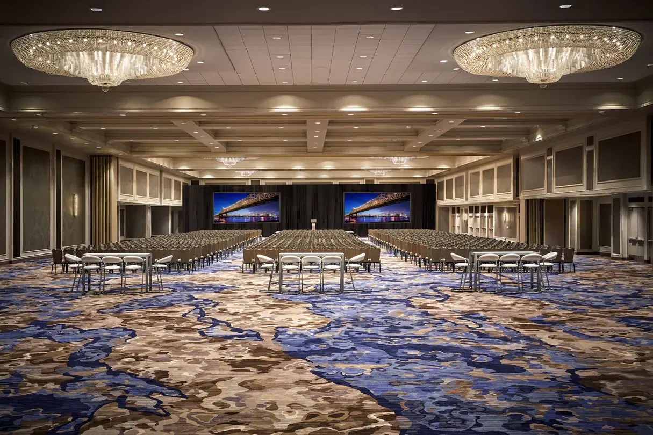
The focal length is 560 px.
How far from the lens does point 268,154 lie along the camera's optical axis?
2512 cm

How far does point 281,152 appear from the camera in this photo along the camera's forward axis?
82.5 ft

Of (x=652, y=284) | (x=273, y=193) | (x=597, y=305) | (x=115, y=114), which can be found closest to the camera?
(x=597, y=305)

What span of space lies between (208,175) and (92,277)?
27760 mm

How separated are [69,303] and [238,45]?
5562 mm

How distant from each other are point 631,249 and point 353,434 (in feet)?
58.2

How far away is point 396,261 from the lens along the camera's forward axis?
61.3 ft

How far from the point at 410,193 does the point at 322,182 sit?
6.58 metres

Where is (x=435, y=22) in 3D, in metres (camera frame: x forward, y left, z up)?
(7.04, -1.36, 2.44)

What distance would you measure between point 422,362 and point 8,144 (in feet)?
55.2

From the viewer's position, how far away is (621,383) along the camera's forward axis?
468 cm

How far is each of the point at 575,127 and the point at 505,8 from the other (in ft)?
40.8

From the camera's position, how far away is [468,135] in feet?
70.6

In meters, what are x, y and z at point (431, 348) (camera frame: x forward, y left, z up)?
(5.95, -1.11, -1.38)

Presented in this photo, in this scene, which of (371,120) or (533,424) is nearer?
(533,424)

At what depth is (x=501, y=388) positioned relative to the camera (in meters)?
4.56

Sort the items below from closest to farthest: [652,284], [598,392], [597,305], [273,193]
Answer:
[598,392] < [597,305] < [652,284] < [273,193]

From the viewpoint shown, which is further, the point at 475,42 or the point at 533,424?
the point at 475,42

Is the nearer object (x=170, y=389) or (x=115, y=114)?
(x=170, y=389)

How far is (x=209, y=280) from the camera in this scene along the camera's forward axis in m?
12.9

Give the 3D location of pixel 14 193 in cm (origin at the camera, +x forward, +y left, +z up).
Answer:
(1809, 1004, 77)

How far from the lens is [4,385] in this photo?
15.2 feet

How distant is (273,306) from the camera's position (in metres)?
8.78
